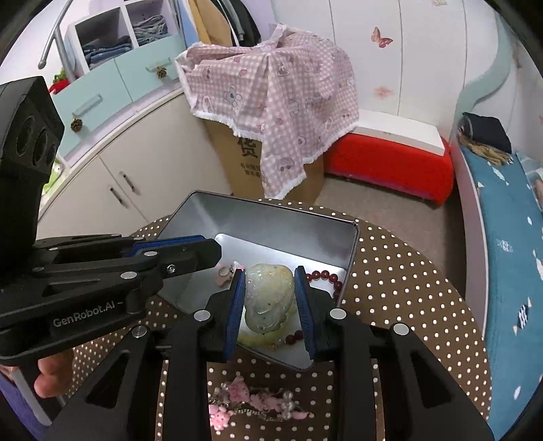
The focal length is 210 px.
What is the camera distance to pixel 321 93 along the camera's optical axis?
2.404 feet

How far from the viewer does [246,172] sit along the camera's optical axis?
40.29 inches

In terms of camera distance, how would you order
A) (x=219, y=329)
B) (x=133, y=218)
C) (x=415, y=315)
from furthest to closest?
(x=133, y=218) > (x=415, y=315) > (x=219, y=329)

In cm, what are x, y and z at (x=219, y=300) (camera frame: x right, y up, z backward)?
(-2.2, -3.4, -9.0)

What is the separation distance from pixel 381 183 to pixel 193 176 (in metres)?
1.026

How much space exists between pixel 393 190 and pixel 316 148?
2.116 ft

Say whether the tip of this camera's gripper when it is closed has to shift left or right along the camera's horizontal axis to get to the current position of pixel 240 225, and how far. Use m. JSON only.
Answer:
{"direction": "left", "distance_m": 0.025}

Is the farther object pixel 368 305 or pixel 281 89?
pixel 281 89

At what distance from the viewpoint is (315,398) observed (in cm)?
11.4

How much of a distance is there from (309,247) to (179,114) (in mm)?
881

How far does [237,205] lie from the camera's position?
0.538 feet

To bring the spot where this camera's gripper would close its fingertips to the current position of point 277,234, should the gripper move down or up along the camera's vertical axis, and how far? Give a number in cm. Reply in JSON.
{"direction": "up", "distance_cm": 3.0}

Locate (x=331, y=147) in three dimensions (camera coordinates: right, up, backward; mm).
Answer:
(355, 439, -1066)

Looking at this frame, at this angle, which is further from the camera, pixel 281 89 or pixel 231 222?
pixel 281 89

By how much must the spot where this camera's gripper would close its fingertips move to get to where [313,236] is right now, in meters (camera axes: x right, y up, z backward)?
(0.034, 0.029, -0.026)

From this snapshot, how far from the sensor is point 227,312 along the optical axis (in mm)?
82

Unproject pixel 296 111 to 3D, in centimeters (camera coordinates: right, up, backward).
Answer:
(10.4, 40.9, -66.0)

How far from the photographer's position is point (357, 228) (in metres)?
0.122

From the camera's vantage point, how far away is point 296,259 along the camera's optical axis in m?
0.189

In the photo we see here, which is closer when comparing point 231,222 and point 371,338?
point 371,338

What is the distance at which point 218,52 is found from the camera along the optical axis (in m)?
0.684

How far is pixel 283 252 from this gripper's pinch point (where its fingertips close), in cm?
7.0

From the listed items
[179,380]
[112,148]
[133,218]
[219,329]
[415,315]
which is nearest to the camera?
[179,380]

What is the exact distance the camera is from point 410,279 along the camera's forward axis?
0.154 meters

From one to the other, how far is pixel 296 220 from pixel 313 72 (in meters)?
0.831

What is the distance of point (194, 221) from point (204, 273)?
0.180 feet

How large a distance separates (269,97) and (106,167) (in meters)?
0.620
